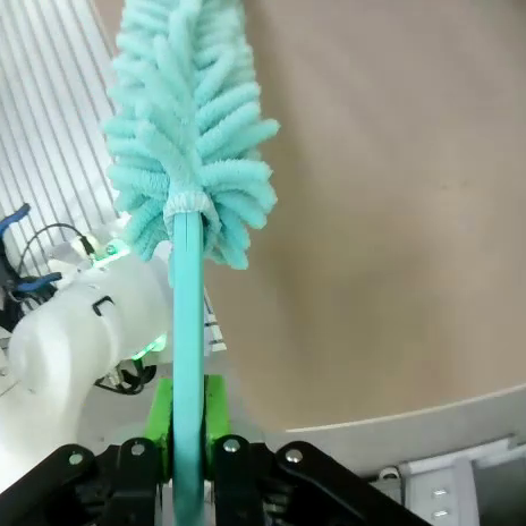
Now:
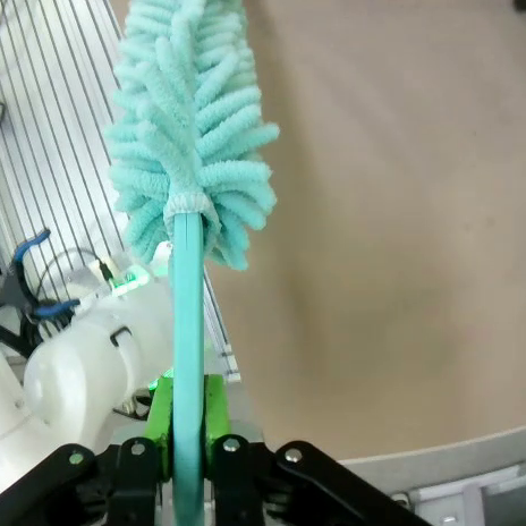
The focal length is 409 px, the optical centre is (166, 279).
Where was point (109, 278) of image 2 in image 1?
[90, 252]
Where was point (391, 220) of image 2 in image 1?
[367, 180]
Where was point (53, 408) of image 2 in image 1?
[38, 378]
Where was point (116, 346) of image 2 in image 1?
[99, 315]
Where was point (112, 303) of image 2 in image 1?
[94, 274]
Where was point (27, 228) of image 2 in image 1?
[7, 206]
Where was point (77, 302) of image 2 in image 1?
[59, 276]
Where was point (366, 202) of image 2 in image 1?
[342, 163]
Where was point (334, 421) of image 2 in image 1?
[319, 383]
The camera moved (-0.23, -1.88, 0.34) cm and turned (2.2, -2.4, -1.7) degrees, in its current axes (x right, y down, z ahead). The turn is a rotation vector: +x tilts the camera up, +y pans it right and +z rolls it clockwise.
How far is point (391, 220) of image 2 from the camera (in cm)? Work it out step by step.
In image 1: (367, 180)
Lens distortion: too large to triangulate
Estimated depth ≈ 32.3 cm
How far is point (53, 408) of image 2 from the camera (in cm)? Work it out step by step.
In image 1: (38, 378)
Lens distortion: too large to triangulate
Estimated depth ≈ 37.8 cm
